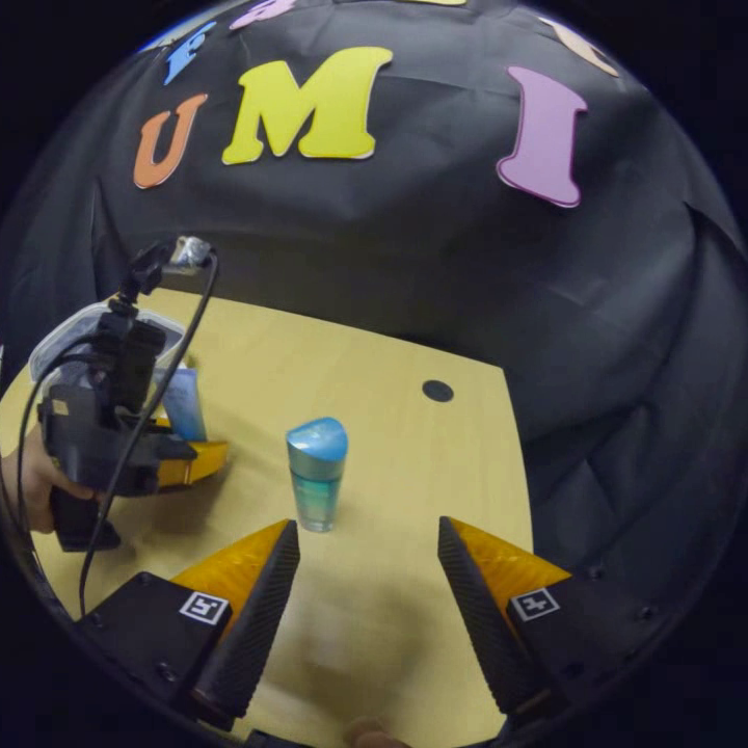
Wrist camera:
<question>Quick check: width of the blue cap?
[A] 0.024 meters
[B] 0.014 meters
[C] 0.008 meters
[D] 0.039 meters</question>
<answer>[D]</answer>
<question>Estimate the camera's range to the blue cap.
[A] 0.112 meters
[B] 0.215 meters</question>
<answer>[B]</answer>
